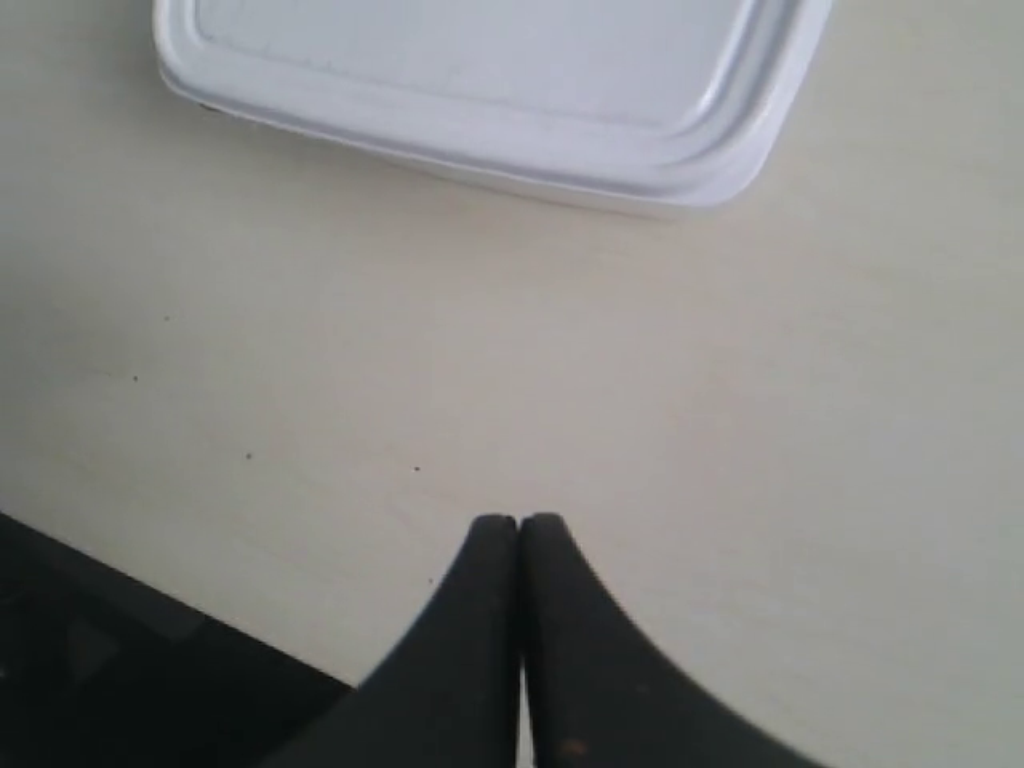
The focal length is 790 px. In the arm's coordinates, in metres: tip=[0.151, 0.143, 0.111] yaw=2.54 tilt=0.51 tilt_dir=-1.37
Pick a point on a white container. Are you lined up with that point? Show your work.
White container: at (634, 104)
Where the gripper would land: (665, 462)
Error right in the image ~ -0.001 m
Error up in the image ~ 0.093 m
Image right, in the arm's axes = (cos(yaw), sin(yaw)) = (cos(2.54), sin(2.54)) = (-0.824, 0.566)
Image up, in the arm's axes = (-sin(yaw), cos(yaw)) = (-0.566, -0.824)
Move = error right * image right + error up * image up = -0.001 * (-0.824, 0.566) + 0.093 * (-0.566, -0.824) = (-0.052, -0.077) m
Target = tip + move = (0.151, 0.143) + (-0.052, -0.077) = (0.099, 0.066) m
Length of the move = sqrt((-0.052)**2 + (-0.077)**2) = 0.093 m
Lined up (within 0.02 m)? 0.093 >= 0.02, so no
